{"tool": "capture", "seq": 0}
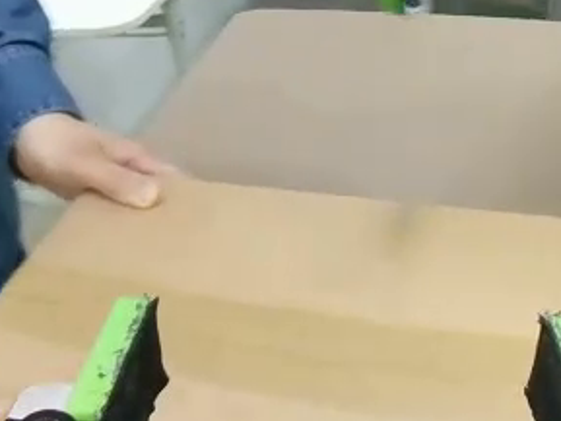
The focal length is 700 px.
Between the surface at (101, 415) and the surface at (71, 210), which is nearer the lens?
The surface at (101, 415).
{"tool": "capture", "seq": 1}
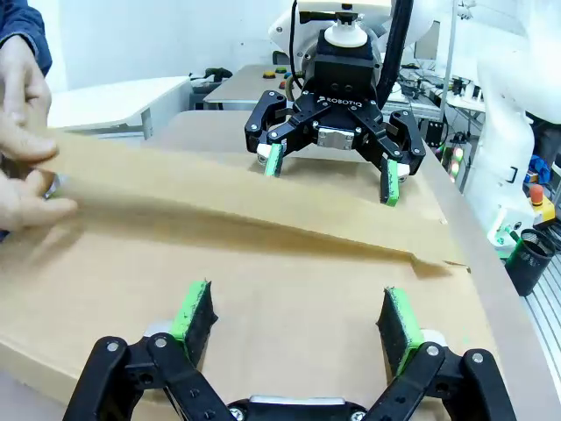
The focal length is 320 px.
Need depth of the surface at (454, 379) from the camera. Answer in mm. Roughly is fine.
86 mm.
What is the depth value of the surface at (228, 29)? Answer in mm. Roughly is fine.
3045 mm.
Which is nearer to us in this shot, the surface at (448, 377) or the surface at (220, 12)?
The surface at (448, 377).
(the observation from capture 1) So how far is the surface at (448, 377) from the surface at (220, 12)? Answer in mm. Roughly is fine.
3807 mm.
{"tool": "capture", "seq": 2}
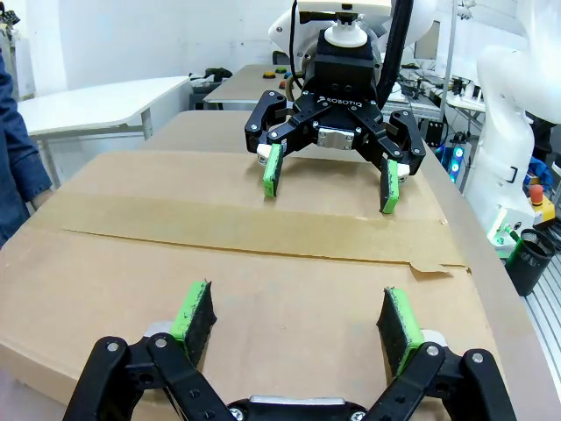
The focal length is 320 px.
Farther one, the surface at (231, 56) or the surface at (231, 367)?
The surface at (231, 56).
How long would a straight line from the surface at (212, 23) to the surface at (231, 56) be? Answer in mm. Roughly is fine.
470 mm.
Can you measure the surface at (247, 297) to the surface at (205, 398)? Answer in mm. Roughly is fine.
88 mm.
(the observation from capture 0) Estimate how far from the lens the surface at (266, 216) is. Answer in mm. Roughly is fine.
434 mm.
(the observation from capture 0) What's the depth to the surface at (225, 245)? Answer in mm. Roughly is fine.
421 mm.
